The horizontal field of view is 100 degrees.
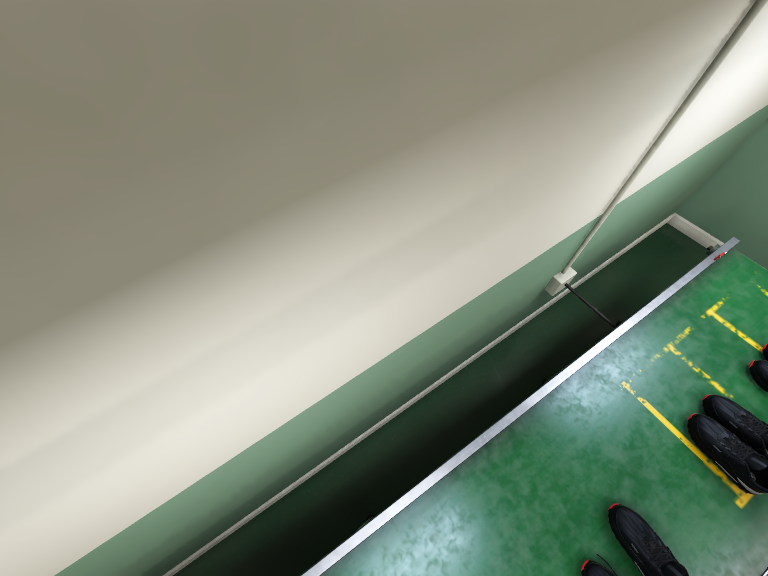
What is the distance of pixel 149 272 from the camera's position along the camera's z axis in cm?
39.5

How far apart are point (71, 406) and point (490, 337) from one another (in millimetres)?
1906

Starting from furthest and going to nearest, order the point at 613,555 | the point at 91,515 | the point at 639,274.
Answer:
the point at 639,274 > the point at 613,555 > the point at 91,515

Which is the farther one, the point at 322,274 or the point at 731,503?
the point at 731,503

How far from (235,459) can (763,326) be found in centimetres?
215.8

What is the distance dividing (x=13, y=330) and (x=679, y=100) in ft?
4.986

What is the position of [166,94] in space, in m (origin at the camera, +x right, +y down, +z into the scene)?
(-0.189, -0.168, 0.282)

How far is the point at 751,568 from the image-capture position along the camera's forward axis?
101.4cm

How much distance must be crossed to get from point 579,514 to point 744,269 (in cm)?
140.3

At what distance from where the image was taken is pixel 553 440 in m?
1.233

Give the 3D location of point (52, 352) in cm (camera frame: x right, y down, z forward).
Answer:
(-40.8, 7.9, 40.0)

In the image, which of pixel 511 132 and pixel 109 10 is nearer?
pixel 109 10

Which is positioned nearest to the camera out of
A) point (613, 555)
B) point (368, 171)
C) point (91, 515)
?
point (368, 171)

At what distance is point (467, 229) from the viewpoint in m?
0.785

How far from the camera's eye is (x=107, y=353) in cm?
44.8

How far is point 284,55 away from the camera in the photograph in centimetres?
31.0

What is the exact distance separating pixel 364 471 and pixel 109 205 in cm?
199.8

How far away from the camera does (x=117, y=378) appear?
49.3cm

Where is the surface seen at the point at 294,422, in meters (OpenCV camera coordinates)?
(-0.303, 0.455, 1.099)

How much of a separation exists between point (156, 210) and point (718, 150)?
2.625m

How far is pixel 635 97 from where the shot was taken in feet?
2.556

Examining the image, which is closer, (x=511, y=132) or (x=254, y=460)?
(x=511, y=132)

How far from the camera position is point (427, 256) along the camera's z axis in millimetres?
770
